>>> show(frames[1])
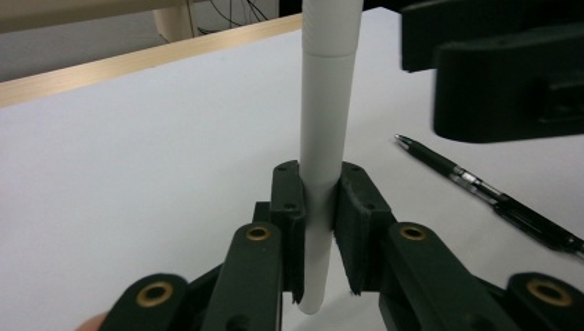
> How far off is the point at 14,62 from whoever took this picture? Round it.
164 cm.
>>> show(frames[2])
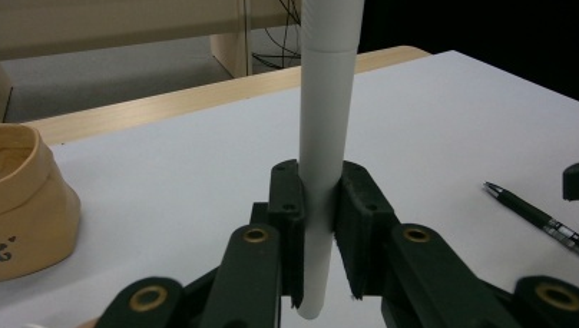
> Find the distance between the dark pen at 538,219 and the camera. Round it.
25 cm.
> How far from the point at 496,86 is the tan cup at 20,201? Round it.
55 cm.
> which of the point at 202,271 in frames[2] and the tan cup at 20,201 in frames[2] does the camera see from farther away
The point at 202,271 in frames[2].
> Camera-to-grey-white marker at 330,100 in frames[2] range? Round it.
7 cm.
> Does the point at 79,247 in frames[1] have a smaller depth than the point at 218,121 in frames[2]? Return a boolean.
True
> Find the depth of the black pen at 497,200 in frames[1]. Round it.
21 cm.
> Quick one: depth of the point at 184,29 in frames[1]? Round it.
154 cm.
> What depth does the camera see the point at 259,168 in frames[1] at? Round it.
24 cm.
